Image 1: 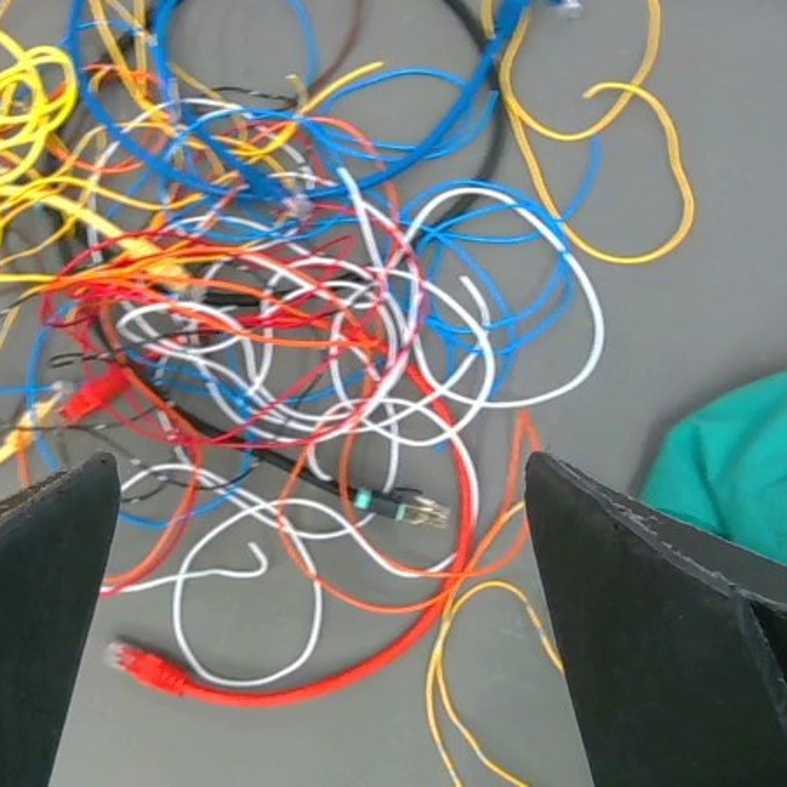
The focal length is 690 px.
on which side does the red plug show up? Left
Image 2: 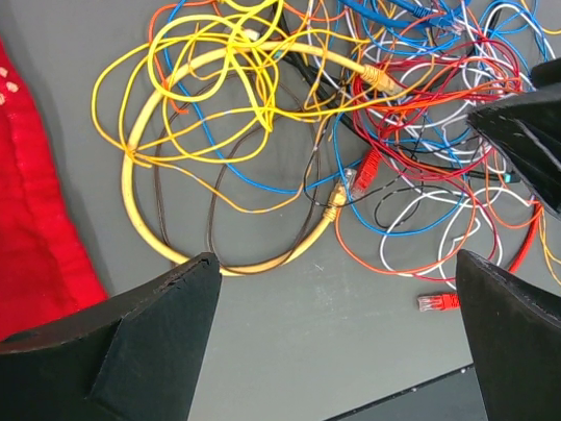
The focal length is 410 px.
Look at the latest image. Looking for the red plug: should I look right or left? Right
